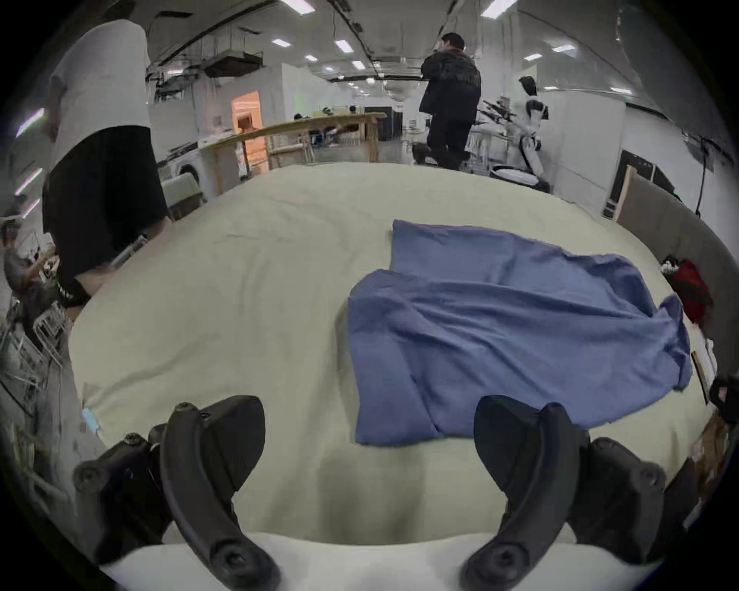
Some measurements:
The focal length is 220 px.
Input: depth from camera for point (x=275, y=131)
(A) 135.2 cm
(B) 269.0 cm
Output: (A)
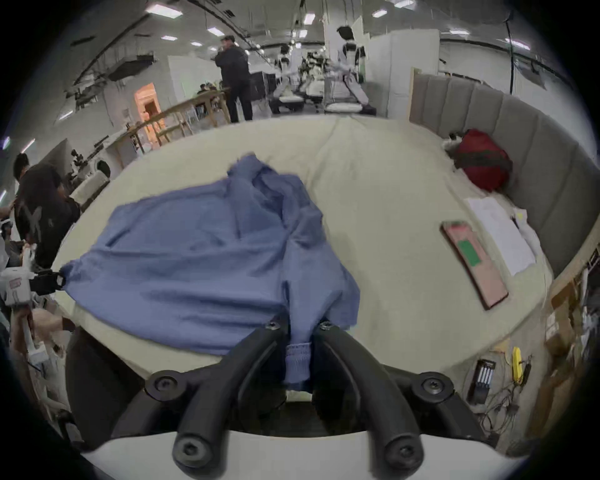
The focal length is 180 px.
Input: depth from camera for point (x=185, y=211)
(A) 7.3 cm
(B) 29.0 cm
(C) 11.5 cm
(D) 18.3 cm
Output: (B)
